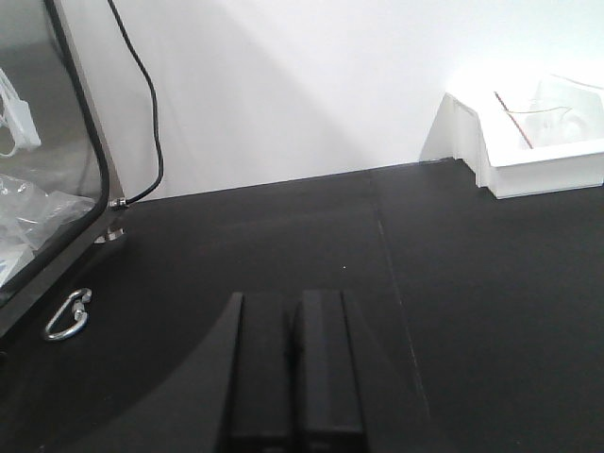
[request] what is distance of the spot at pixel (191, 229) to the camera
1: 27.5 inches
2: 45.8 inches
3: 76.2 inches
[reply] 1
[request] Find the distance between the spot at pixel (583, 139) and the camera.
1: 98.8 inches
2: 48.6 inches
3: 11.7 inches
4: 23.9 inches
[reply] 4
[request] Which one is deeper in the image, the spot at pixel (404, 397) or the spot at pixel (44, 98)?
1: the spot at pixel (404, 397)
2: the spot at pixel (44, 98)
[reply] 2
[request] What is the direct line distance between the spot at pixel (404, 397) and the spot at pixel (191, 229)?
1: 25.4 inches
2: 12.1 inches
[reply] 1
[request] Not the pixel distance, the real one: how far is the spot at pixel (173, 65) from the spot at pixel (542, 310)?
1: 81.3 inches
2: 25.4 inches
3: 45.4 inches
[reply] 2
[request] Which of the two, the spot at pixel (297, 361) or the spot at pixel (542, 310), is further from the camera?
1: the spot at pixel (297, 361)
2: the spot at pixel (542, 310)
[reply] 2
